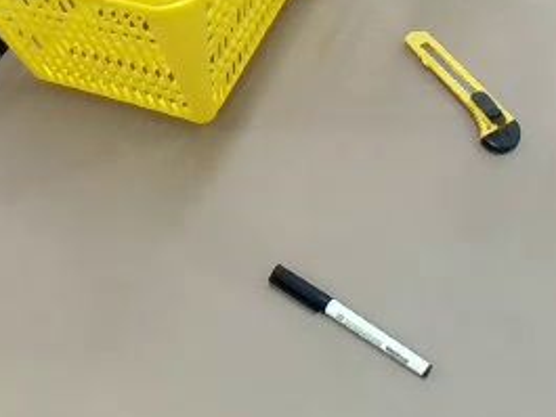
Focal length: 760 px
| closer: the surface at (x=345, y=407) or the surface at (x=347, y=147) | the surface at (x=345, y=407) |
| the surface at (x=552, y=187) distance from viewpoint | 59.5 cm |
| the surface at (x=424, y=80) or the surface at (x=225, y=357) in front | the surface at (x=225, y=357) |
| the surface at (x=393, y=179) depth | 60.8 cm |
